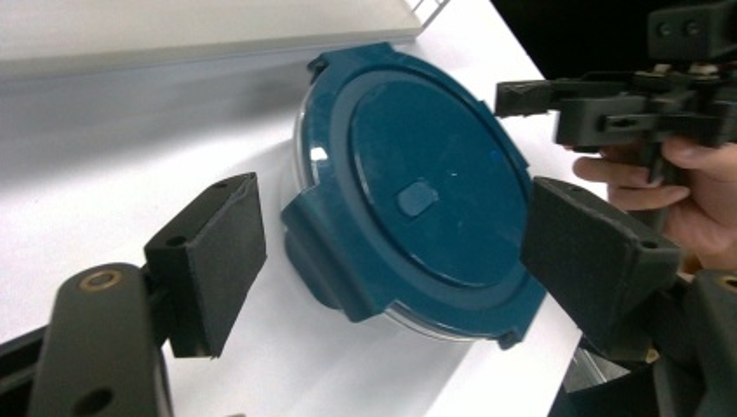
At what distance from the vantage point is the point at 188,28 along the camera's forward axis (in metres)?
0.198

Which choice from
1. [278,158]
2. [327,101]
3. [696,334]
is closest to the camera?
[696,334]

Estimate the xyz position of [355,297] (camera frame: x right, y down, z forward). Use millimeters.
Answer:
(-5, 31, 131)

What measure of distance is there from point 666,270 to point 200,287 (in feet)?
0.293

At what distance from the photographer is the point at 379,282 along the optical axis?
13.1 centimetres

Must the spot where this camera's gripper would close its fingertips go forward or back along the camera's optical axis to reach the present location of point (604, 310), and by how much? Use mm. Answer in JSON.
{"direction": "back", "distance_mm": 28}

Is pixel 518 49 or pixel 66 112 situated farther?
pixel 518 49

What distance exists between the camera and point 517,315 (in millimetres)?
165

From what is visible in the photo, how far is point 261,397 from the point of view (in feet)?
0.517

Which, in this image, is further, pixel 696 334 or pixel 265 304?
pixel 265 304

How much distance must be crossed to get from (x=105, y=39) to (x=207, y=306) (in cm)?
16.3

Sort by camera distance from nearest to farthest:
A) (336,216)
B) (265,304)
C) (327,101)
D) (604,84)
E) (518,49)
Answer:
1. (336,216)
2. (327,101)
3. (265,304)
4. (604,84)
5. (518,49)

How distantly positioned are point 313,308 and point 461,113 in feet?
0.425

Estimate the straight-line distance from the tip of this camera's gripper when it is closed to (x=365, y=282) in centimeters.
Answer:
3.7

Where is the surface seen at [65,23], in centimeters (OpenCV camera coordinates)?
(-13.3, -8.1, 16.4)

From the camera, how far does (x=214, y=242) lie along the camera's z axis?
7.8 cm

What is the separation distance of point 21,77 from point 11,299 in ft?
0.303

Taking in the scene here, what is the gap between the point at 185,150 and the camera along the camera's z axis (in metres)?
0.184

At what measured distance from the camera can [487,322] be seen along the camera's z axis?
153 millimetres

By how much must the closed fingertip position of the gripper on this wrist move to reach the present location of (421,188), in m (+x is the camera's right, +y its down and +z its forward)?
(0.018, -0.004, 0.053)

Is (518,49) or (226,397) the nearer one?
(226,397)

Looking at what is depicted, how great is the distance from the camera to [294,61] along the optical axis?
0.251m

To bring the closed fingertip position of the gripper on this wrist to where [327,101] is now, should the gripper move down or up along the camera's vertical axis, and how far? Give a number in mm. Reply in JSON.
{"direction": "up", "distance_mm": 39}

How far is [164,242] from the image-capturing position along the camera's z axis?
7.0 cm

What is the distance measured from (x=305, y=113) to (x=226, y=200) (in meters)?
0.071

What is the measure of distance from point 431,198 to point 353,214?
42 millimetres

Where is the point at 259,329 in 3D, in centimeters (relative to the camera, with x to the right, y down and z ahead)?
(-4.9, 5.4, 16.9)
